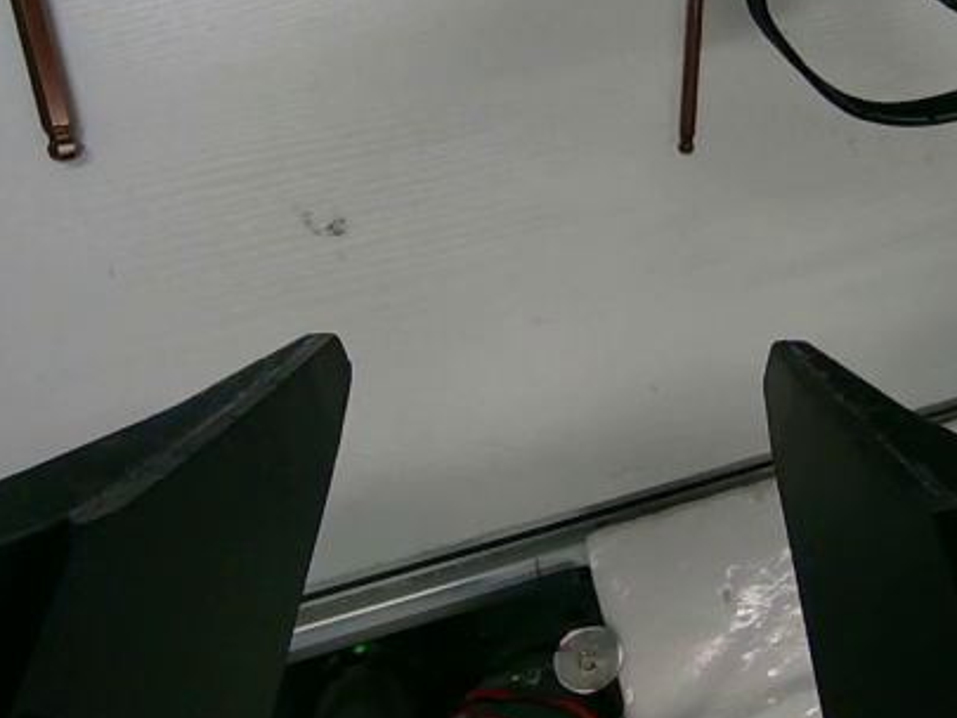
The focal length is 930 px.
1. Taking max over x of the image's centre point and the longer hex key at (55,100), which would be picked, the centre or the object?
the centre
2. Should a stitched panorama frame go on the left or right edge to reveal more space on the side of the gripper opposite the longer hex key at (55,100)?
right
